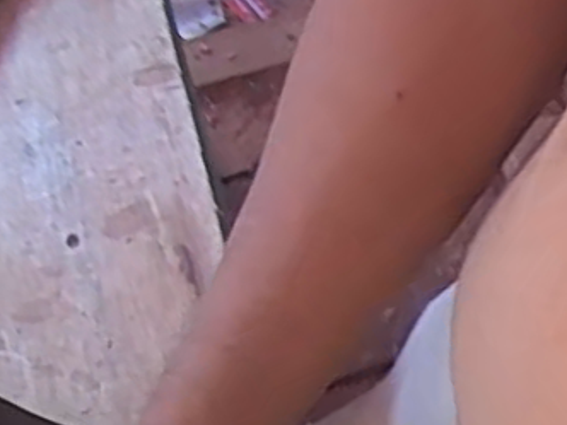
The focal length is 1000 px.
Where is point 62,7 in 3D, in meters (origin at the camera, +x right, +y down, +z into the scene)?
(-0.139, -0.129, 0.616)

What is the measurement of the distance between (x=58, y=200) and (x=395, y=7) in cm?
30.3

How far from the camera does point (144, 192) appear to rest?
0.563 m

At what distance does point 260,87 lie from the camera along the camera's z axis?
1.422 metres

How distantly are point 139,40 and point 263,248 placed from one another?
0.313 m

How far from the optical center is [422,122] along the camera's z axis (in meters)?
0.315

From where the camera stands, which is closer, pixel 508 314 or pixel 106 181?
pixel 508 314

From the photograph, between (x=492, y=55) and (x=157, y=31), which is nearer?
(x=492, y=55)

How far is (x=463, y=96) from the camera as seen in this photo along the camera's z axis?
0.315 metres

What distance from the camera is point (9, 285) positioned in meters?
0.530

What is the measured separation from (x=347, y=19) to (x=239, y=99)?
1.103 m

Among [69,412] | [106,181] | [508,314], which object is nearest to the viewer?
[508,314]

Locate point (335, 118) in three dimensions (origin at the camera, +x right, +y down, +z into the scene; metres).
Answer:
(0.016, -0.030, 0.316)

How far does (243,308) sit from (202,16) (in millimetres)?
1201

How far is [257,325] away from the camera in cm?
32.7

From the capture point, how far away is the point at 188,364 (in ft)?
1.097

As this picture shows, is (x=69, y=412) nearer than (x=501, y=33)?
No

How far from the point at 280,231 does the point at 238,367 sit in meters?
0.047

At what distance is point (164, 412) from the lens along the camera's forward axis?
335 millimetres

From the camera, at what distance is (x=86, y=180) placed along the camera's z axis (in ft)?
1.861

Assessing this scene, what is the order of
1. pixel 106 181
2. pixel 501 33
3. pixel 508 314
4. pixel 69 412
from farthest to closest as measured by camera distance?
pixel 106 181, pixel 69 412, pixel 501 33, pixel 508 314

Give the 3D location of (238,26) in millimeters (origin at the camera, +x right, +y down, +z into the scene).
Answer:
(-67, -276, 1472)

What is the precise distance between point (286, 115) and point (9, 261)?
260 mm
